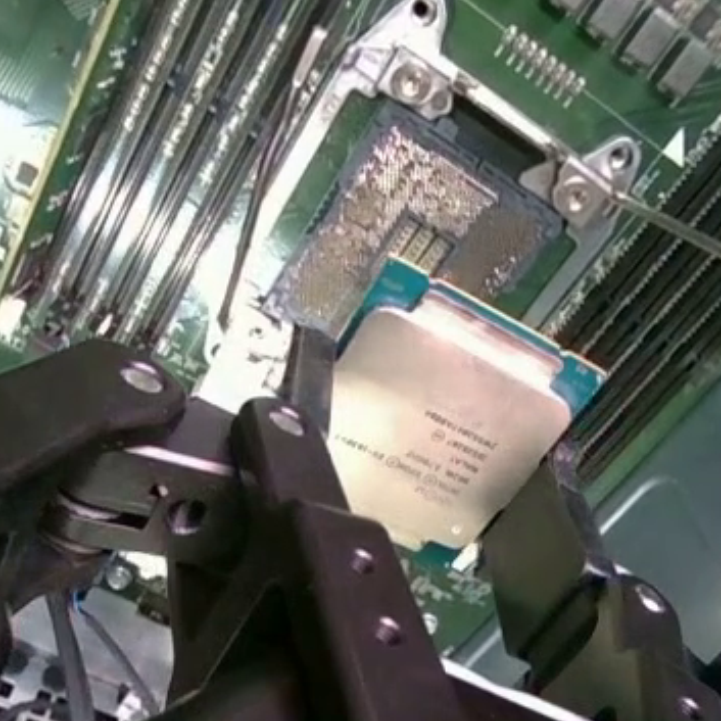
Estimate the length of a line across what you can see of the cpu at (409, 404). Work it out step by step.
Physical size: about 4.2 cm
Endpoints: (333, 362), (530, 472)
Size in pixels = sqrt((530 - 333)^2 + (472 - 362)^2) = 226 px
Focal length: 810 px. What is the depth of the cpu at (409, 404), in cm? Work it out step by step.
Distance from the camera = focal length * physical size / size in pixels = 810 * 4.2 / 226 = 15.1 cm
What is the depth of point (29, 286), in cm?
19.4
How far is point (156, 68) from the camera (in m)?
0.17
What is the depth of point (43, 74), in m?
0.18
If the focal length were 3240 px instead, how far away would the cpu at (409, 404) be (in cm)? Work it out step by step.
Distance from the camera = focal length * physical size / size in pixels = 3240 * 4.2 / 226 = 60.2 cm
